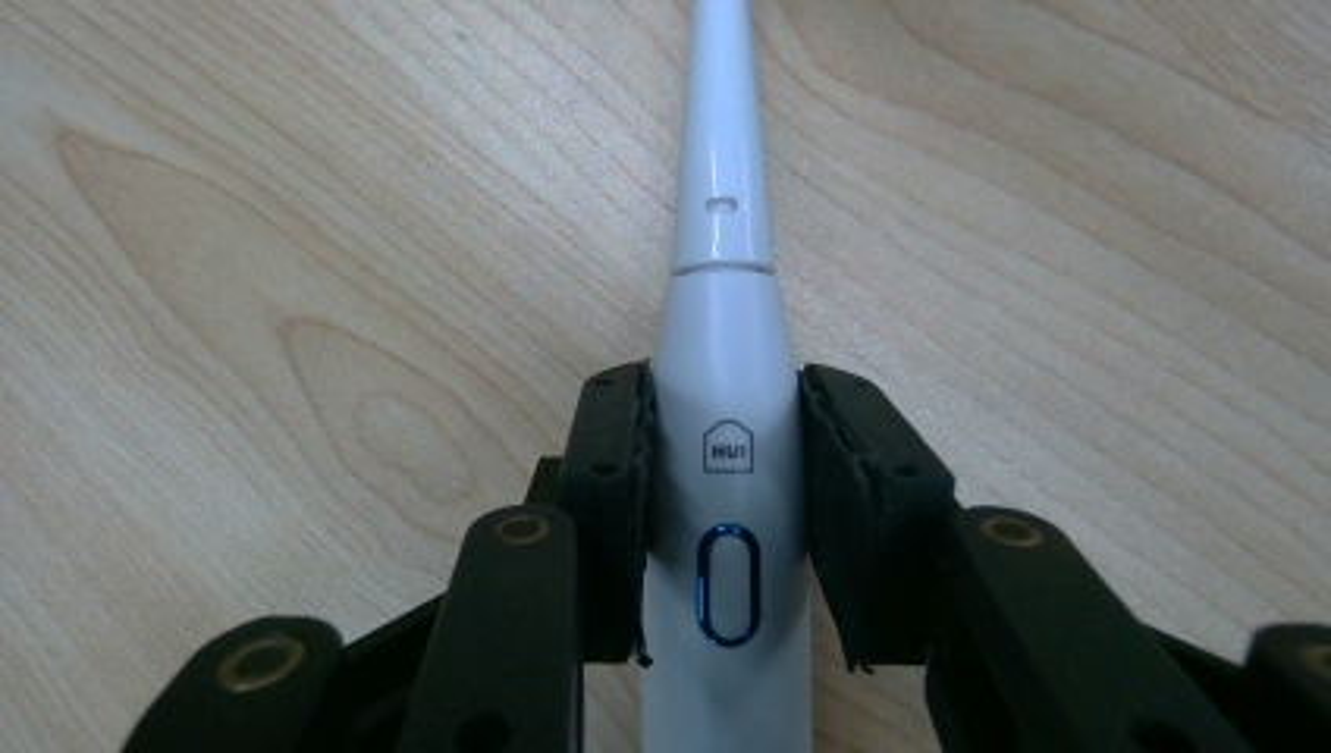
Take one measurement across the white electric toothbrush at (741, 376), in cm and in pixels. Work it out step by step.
True size ≈ 1.9 cm
Edge pixels: (654, 376), (795, 376)
Size in pixels = 795 - 654 = 141 px
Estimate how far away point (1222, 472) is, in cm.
10.8
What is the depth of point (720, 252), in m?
0.09
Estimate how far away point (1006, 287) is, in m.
0.11
